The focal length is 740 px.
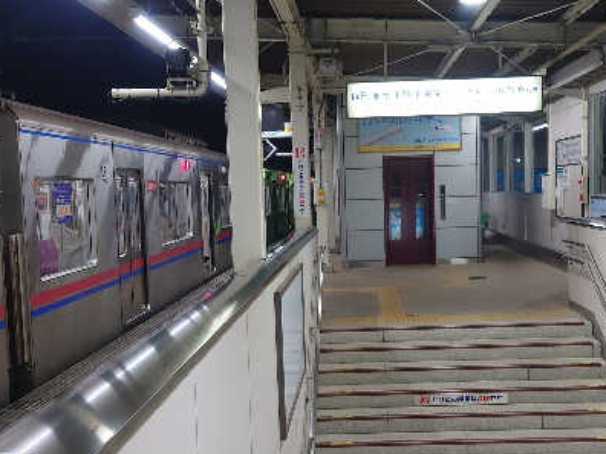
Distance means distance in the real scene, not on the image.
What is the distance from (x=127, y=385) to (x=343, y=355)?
576cm

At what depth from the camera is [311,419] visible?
251 inches

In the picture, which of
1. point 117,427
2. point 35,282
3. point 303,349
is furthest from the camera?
point 303,349

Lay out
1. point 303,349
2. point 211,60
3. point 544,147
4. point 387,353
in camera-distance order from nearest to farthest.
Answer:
point 303,349
point 387,353
point 211,60
point 544,147

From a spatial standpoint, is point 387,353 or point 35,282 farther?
point 387,353

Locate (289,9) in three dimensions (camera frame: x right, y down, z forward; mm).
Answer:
(-129, -2331, 8148)

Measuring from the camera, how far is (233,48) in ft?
16.8

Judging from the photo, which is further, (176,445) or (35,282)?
(35,282)

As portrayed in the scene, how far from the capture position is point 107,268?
5.94 meters

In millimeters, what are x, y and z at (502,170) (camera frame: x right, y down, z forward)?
(6186, -1745, 22755)

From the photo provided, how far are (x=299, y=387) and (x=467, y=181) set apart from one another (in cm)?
804

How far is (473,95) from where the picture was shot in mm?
7871

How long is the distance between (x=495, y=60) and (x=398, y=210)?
303 centimetres

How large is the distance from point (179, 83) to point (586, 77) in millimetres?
7852

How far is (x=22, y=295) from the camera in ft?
14.2

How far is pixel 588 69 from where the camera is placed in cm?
990

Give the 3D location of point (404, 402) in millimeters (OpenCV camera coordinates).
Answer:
(942, 1626, 6739)

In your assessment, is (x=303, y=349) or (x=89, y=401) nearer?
(x=89, y=401)

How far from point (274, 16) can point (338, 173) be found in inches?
170

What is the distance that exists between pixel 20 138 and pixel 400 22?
6.09 m

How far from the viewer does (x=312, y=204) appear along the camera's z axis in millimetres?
10957

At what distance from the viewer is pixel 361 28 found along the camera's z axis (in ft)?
31.1

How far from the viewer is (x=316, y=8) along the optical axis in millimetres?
8960
